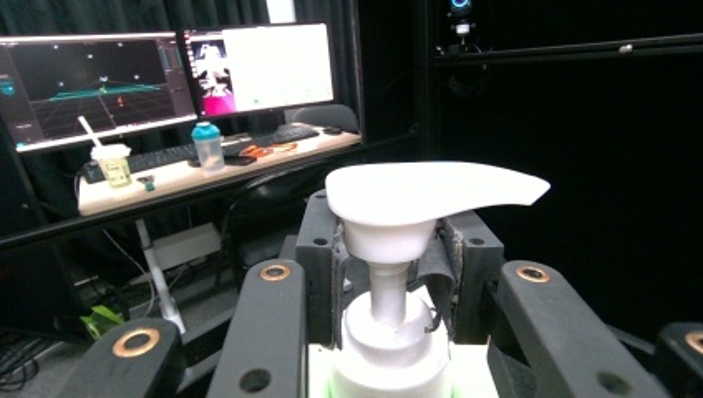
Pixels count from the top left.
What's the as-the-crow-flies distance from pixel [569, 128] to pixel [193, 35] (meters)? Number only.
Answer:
1.4
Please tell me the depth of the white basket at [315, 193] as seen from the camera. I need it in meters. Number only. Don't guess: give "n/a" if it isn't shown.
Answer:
n/a
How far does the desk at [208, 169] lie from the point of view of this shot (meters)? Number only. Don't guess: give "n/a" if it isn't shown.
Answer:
1.2
